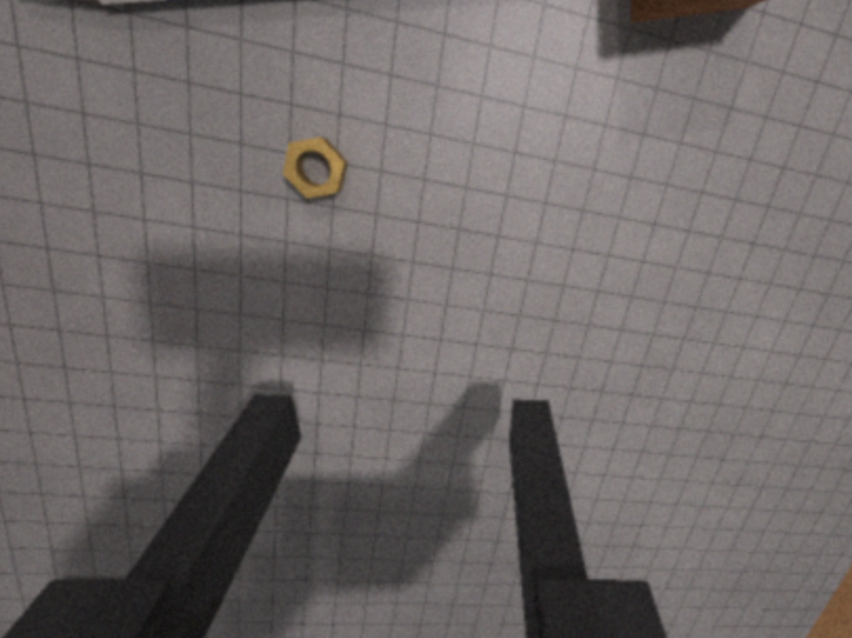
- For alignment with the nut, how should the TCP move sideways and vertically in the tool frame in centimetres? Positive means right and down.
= [-3.0, -7.0]
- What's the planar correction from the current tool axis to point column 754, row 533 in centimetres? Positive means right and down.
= [16.6, 11.1]
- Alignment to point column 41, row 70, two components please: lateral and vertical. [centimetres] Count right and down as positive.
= [-9.7, -9.8]
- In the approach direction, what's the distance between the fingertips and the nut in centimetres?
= 3.2
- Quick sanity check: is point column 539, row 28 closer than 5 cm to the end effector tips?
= No.
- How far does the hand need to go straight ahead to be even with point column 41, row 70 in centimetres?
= 3.5
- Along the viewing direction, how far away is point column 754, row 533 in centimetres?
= 22.4
